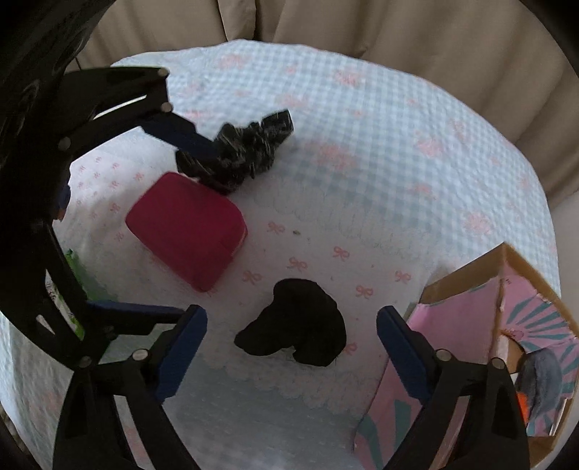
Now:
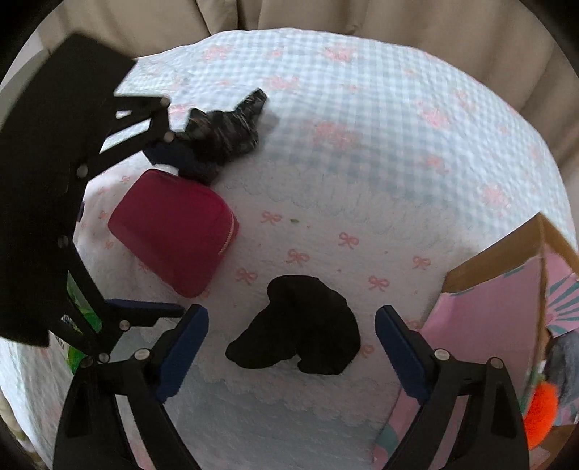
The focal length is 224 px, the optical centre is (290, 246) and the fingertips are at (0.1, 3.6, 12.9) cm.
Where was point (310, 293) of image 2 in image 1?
[309, 294]
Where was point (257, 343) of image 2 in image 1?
[260, 339]
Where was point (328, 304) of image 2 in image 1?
[323, 306]
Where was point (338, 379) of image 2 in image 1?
[325, 371]
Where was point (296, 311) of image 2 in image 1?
[296, 309]
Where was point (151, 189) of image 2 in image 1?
[169, 190]
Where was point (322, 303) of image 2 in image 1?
[319, 304]
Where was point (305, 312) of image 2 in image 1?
[303, 311]
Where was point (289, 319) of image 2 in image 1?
[289, 315]
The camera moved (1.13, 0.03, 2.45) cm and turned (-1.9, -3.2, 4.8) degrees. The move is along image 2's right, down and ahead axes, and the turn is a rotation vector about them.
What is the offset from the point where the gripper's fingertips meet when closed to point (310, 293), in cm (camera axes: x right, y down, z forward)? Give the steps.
In image 1: (309, 294)
Lens distortion: small
Without the rotation = (309, 294) rotated by (1.9, 3.2, -4.8) degrees = (325, 284)
Shift in x = 325 - 310 = 15 px
Pixels from centre = 325 - 290 = 35 px
Depth = (focal length · move right - pixels from centre · move ahead) / shift = (224 · 1.13 - 35 · 2.45) / 15 = (253.12 - 85.75) / 15 = 167.37 / 15 = 11.2 cm
Right of the camera = (x - centre x) · depth / focal length = (310 - 290) · 11.2 / 224 = 1.0 cm
Down from the camera = (y - centre y) · depth / focal length = (293 - 246) · 11.2 / 224 = 2.4 cm
Offset = (right, down, depth) - fingertips = (1.0, 2.4, 11.2) - (0.1, 3.6, 12.9) = (0.9, -1.2, -1.7) cm
Would closing now pinch that exact spot? maybe
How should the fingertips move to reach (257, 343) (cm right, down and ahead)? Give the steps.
In image 1: (260, 339)
Lens distortion: small
Without the rotation = (260, 339) rotated by (1.9, 3.2, -4.8) degrees = (280, 332)
Shift in x = 280 - 257 = 23 px
Pixels from centre = 280 - 290 = -10 px
Depth = (focal length · move right - pixels from centre · move ahead) / shift = (224 · 1.13 - (-10) · 2.45) / 23 = (253.12 - (-24.5)) / 23 = 277.62 / 23 = 12.1 cm
Right of the camera ≈ -2.0 cm
Down from the camera ≈ 5.7 cm
Offset = (right, down, depth) - fingertips = (-2.0, 5.7, 12.1) - (0.1, 3.6, 12.9) = (-2.1, 2.1, -0.8) cm
Would closing now pinch that exact spot? maybe
